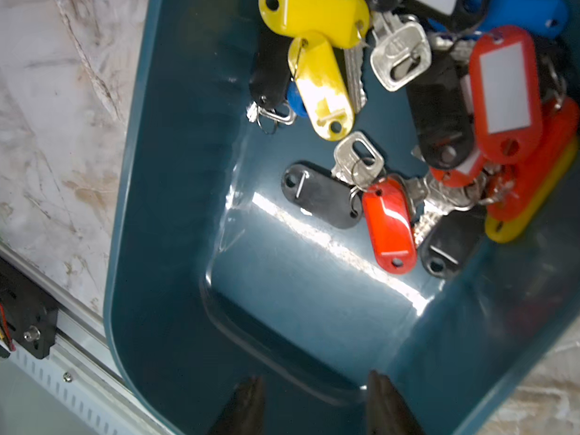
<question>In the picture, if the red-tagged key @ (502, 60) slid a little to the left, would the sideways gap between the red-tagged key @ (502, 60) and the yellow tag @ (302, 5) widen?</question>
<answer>No.</answer>
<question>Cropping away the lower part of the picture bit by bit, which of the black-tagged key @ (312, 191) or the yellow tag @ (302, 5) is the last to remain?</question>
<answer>The yellow tag.</answer>
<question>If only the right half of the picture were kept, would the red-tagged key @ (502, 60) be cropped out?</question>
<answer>No.</answer>
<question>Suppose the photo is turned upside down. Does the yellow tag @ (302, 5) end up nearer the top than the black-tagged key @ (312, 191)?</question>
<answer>No.</answer>
